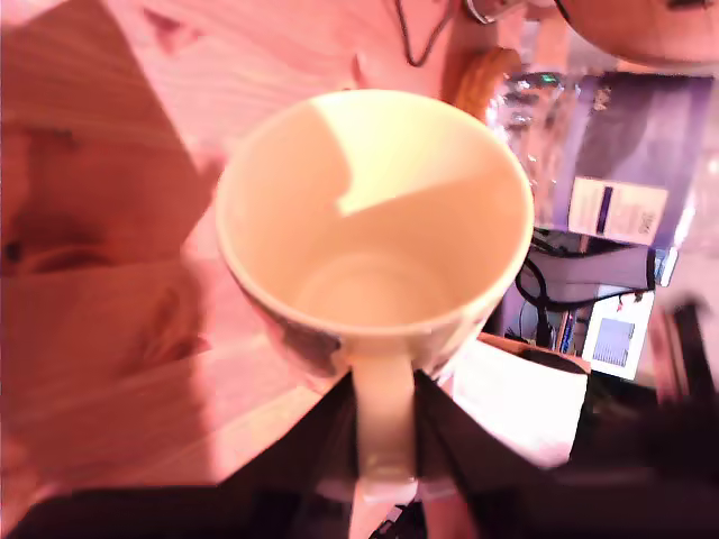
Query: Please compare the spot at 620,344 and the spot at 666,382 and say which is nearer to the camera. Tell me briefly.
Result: The spot at 666,382, I think.
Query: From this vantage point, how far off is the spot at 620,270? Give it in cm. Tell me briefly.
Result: Roughly 250.8 cm.
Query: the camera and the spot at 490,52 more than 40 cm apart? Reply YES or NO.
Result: YES
